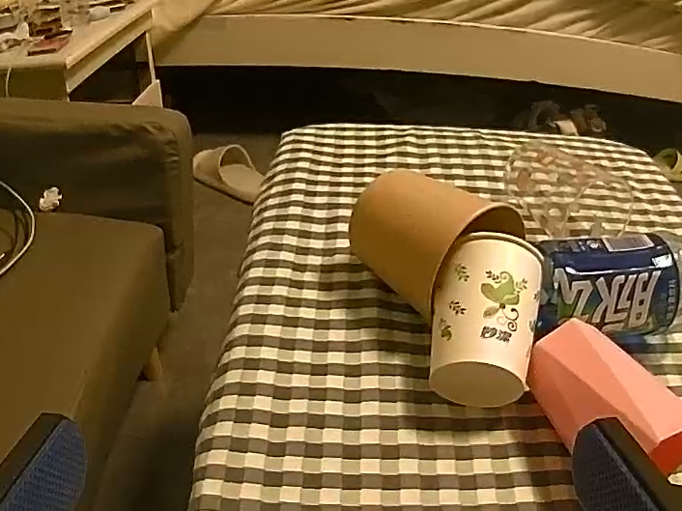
What's the overall length of the white paper cup at column 492, row 276 (centimeters)? Roughly is fine.
Answer:
10 centimetres.
Does the white paper cup at column 492, row 276 fit in 3 centimetres of space side to side? Answer yes or no.
Answer:
No.
Say how far the brown paper cup at column 406, row 224 is from the white paper cup at column 492, row 276. I need it in centimeters. Roughly is fine.
Answer:
6 centimetres.
